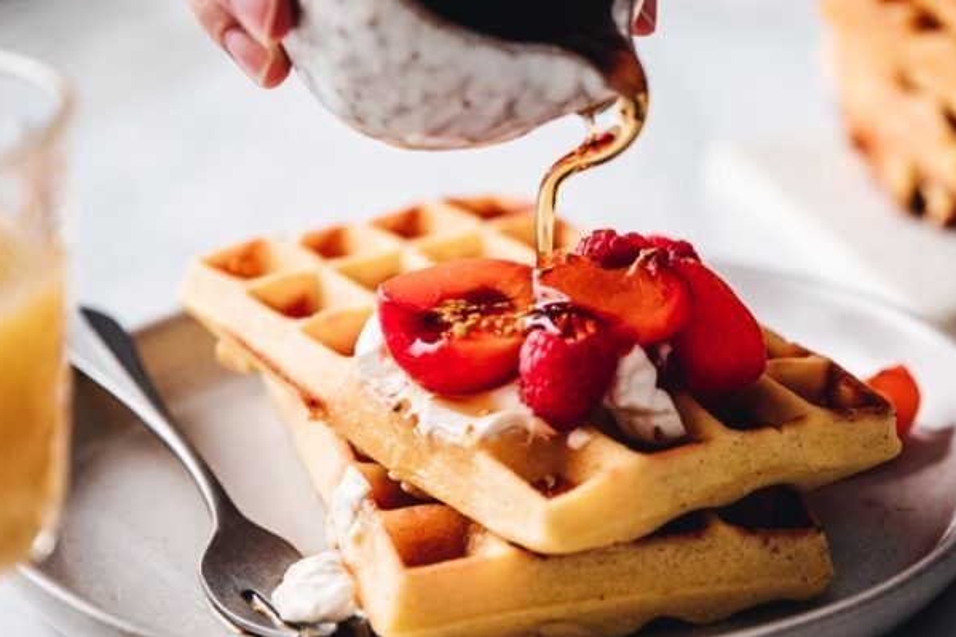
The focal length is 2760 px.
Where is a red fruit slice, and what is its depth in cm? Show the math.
Location: (457, 321)
Endpoints: (383, 340), (533, 302)
Apparent size = √((533 - 383)² + (340 - 302)²) = 155 px
True size ≈ 4.0 cm
Depth = focal length × true size / apparent size = 2760 × 4.0 / 155 = 71.2 cm
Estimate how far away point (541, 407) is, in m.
0.678
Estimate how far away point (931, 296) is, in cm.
90.6
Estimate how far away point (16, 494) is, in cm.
59.7
